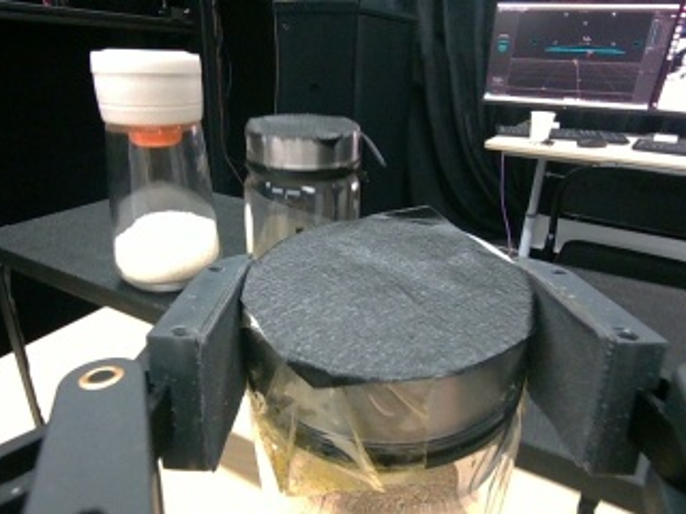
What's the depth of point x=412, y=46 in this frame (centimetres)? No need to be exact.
205 centimetres
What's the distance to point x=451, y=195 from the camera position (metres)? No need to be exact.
2.35 metres
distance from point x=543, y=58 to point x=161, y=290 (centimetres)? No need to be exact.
183 centimetres
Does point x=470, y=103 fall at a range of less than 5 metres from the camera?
yes
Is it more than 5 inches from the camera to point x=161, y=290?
yes
